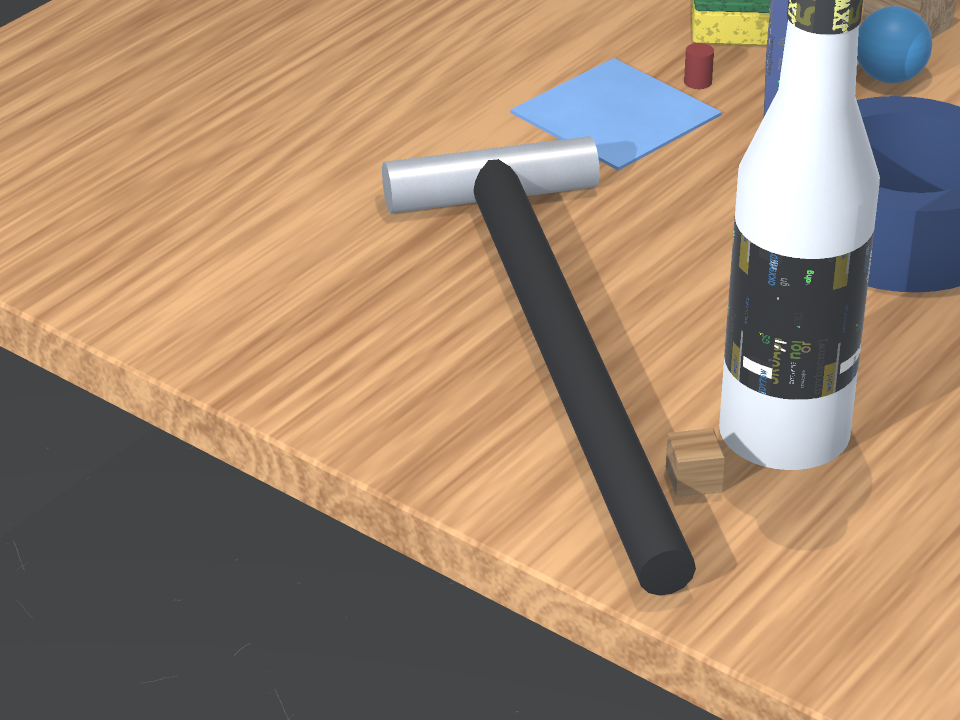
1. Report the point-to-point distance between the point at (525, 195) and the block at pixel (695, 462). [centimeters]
Approx. 23 cm
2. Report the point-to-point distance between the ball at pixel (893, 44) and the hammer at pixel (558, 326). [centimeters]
Approx. 32 cm
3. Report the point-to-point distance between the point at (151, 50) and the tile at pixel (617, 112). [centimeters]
Approx. 27 cm
